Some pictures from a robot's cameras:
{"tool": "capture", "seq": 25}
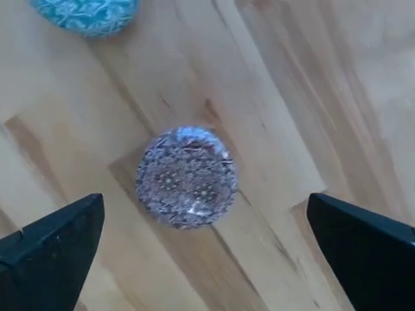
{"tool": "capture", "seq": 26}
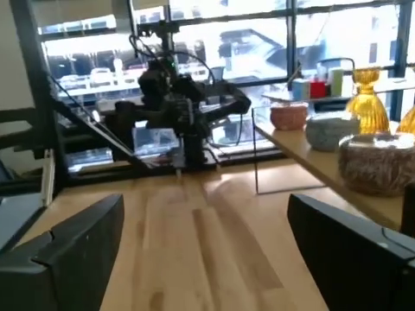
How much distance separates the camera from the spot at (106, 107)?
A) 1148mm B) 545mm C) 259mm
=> A) 1148mm
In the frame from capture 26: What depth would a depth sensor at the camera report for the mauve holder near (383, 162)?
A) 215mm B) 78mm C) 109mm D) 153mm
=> A) 215mm
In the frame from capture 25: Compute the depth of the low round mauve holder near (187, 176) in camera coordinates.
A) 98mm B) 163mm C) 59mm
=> B) 163mm
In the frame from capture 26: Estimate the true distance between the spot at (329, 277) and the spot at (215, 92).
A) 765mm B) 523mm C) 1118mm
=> A) 765mm
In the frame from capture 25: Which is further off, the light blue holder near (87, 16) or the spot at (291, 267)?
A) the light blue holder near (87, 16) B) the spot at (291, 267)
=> B) the spot at (291, 267)
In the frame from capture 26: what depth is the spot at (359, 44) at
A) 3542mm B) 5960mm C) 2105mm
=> A) 3542mm
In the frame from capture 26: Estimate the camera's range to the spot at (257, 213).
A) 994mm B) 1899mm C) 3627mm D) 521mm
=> D) 521mm
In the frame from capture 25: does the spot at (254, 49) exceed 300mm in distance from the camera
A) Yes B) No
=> B) No
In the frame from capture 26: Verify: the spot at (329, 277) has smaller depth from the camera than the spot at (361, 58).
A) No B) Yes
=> B) Yes
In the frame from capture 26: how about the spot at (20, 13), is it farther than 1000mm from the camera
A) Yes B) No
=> B) No
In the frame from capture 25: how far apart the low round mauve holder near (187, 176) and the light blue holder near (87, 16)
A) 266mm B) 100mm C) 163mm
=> B) 100mm
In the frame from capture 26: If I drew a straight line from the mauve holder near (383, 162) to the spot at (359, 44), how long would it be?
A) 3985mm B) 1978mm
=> A) 3985mm
